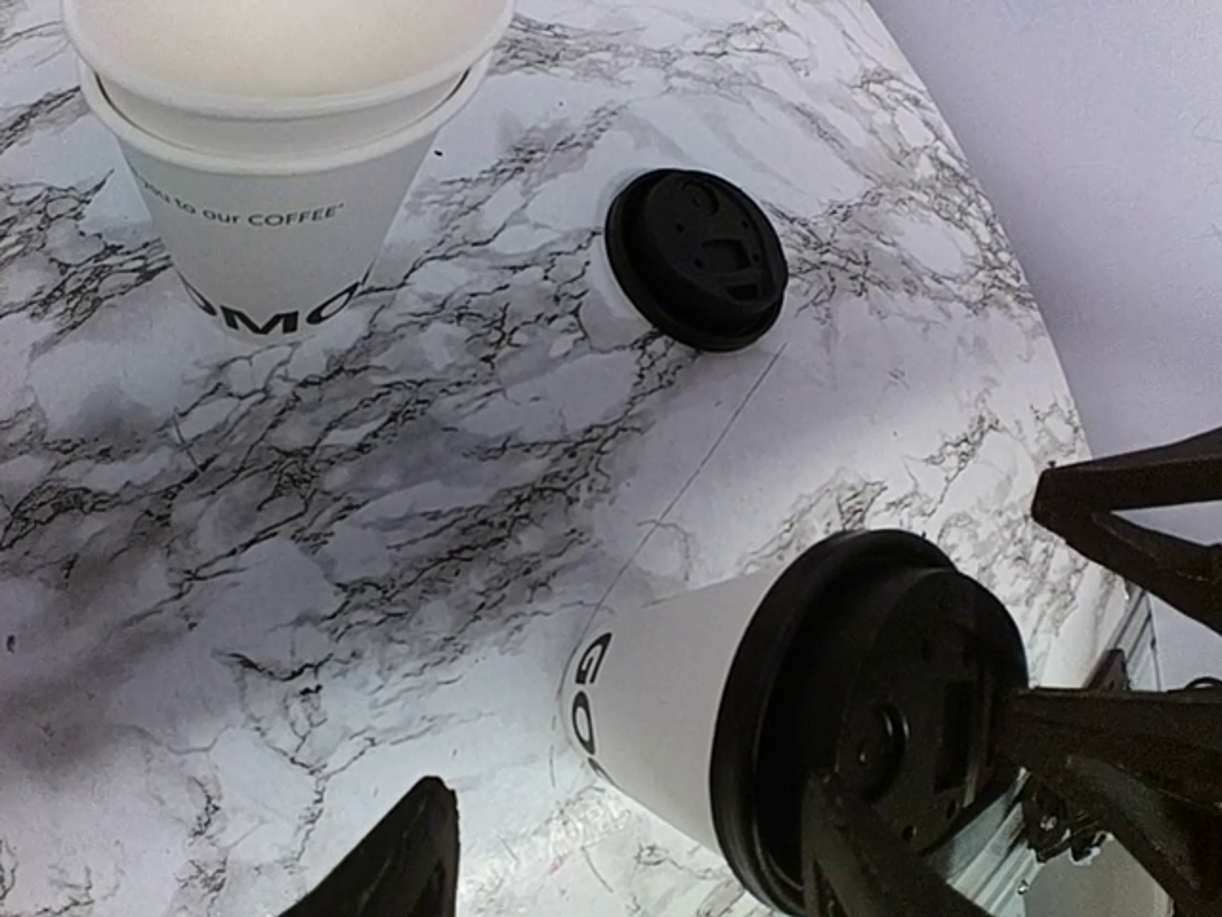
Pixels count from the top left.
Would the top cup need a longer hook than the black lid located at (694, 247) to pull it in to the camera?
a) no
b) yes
a
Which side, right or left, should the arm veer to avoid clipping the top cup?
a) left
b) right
b
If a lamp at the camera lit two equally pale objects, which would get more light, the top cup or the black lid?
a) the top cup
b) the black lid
a
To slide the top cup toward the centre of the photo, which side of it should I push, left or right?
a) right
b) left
b
